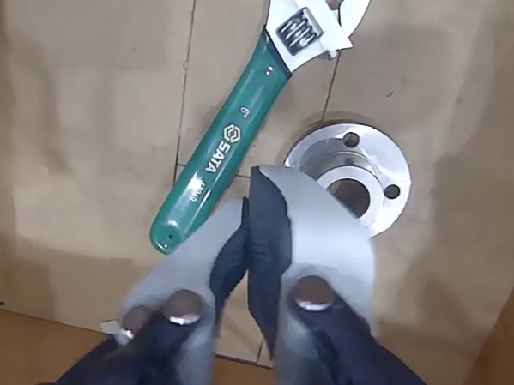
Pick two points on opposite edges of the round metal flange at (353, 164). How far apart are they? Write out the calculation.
Actual span ≈ 5.5 cm
Opposite edges: (310, 129), (405, 206)
Span in pixels = √((405 − 310)² + (206 − 129)²) = 122 px
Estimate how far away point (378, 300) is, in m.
0.213
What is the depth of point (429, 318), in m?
0.213
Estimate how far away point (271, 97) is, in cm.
17.2
